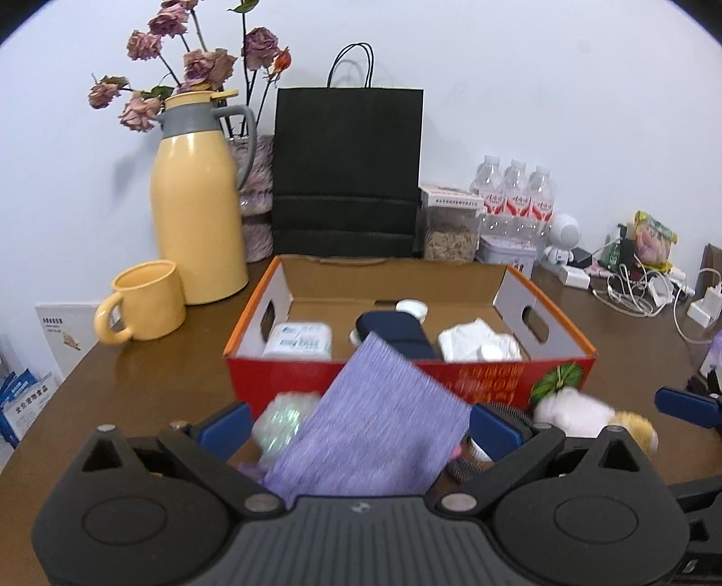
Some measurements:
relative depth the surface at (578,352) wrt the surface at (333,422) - 7.3 centimetres
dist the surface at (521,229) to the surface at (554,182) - 15.7 centimetres
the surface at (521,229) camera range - 62.9 centimetres
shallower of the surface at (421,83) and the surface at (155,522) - The surface at (155,522)
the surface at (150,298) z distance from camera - 35.3 centimetres
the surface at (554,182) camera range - 61.6 centimetres
